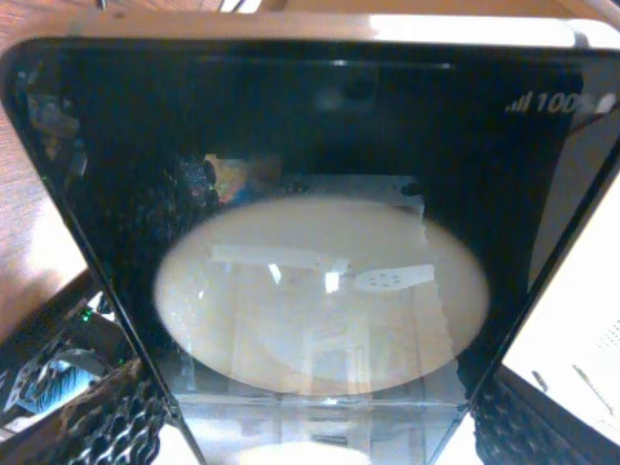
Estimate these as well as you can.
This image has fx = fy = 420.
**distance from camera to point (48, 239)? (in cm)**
Looks like 37.4 cm.

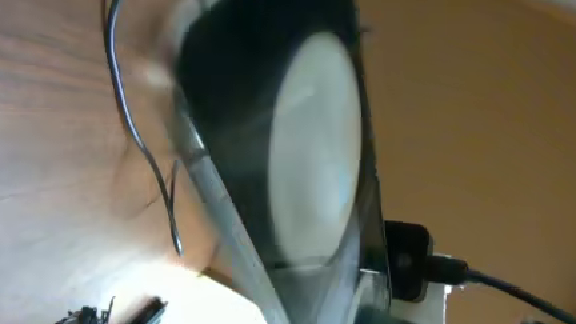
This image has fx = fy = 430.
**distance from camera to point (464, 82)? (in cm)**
Looks like 85.8 cm.

